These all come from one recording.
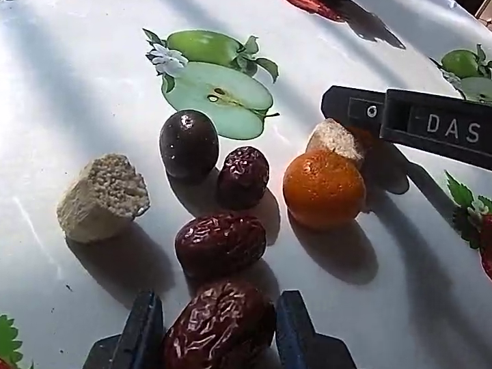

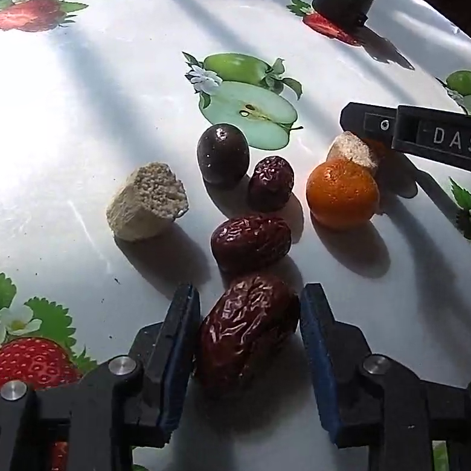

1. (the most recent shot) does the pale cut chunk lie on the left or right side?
left
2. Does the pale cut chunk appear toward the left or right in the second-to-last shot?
left
